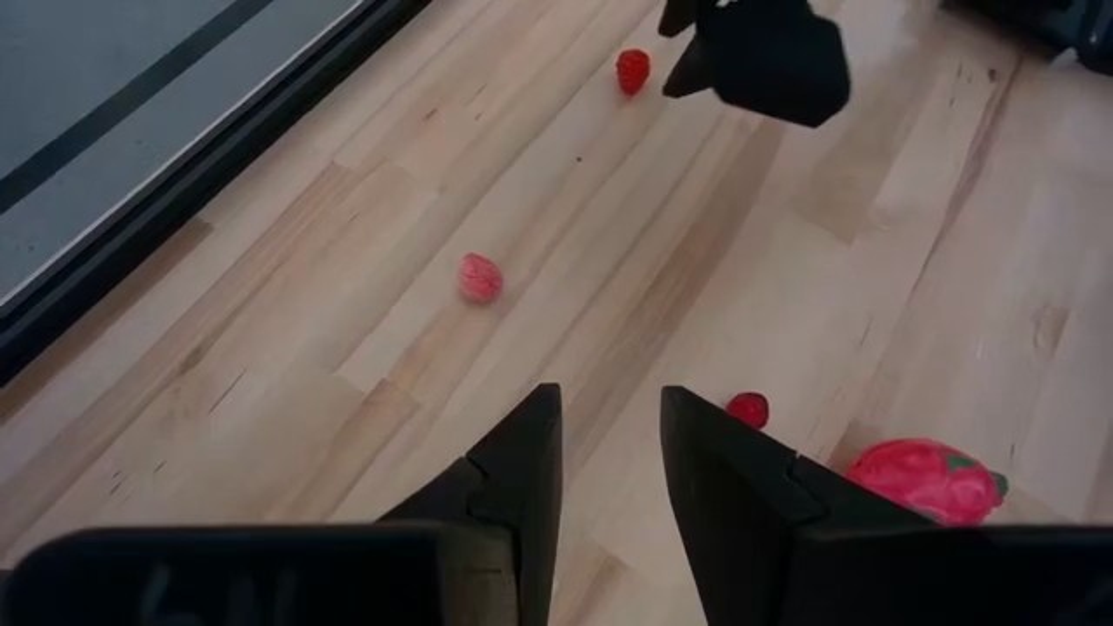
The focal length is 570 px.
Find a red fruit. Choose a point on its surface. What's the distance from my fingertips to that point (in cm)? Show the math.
Where the fingertips would meet: at (612, 416), depth ≈ 11.0 cm
Red fruit: at (632, 66), depth ≈ 38.2 cm
Ahead = object depth - fingertip depth = 38.2 - 11.0 = 27.2 cm
Right of the fingertips ≈ 3.9 cm
Down from the fingertips ≈ -19.0 cm
Total distance = √(ahead² + right² + down²) = √(27.2² + 3.9² + (-19.0)²) = 33.4 cm
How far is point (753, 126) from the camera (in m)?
0.392
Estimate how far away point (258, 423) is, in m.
0.295
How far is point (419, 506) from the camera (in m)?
0.063
